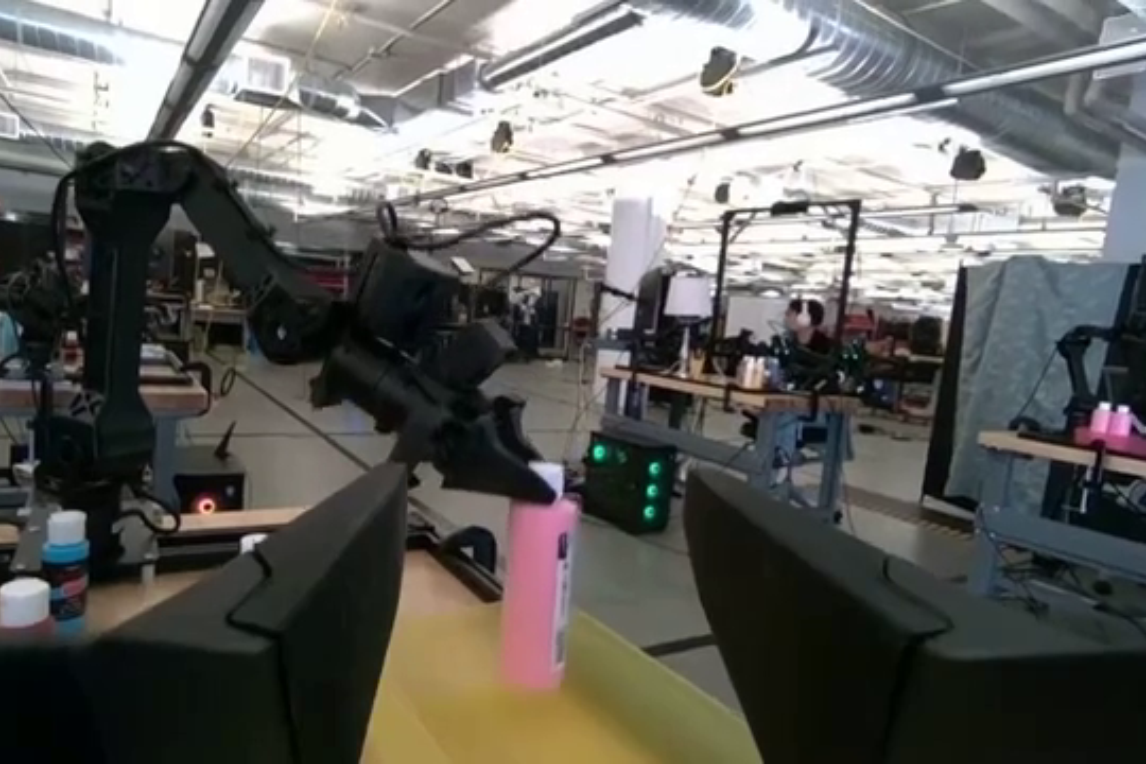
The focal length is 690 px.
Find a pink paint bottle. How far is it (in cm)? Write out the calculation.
Position in the image: (540, 584)
Edge pixels: (526, 685), (550, 464)
Size in the image = sqrt((550 - 526)^2 + (685 - 464)^2) = 222 px
True size ≈ 17.2 cm
Distance from the camera = focal length * true size / size in the image = 690 * 17.2 / 222 = 53.5 cm
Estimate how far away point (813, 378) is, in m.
3.494
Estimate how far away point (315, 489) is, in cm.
365.2
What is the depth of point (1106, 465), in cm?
223.2
